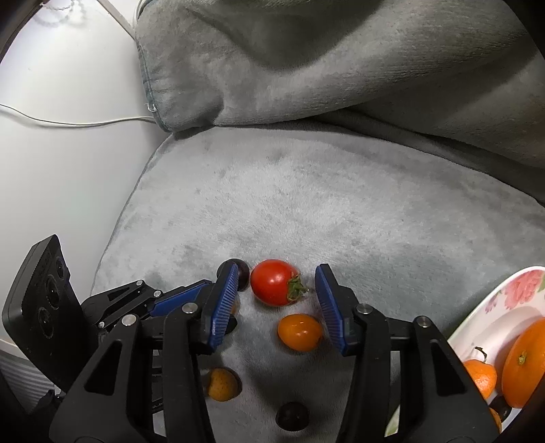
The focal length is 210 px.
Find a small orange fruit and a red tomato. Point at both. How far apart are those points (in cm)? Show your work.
Small orange fruit: at (299, 331), depth ≈ 10.9 cm
Red tomato: at (275, 280), depth ≈ 12.2 cm
Gap across the image ≈ 3.2 cm
Depth gap = 12.2 - 10.9 = 1.3 cm
Straight-line distance = sqrt(gap across the image^2 + depth gap^2) = sqrt(3.2^2 + 1.3^2) = 3.5 cm
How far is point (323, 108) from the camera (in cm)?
15.0
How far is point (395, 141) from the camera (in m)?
0.151
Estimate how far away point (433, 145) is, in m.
0.131
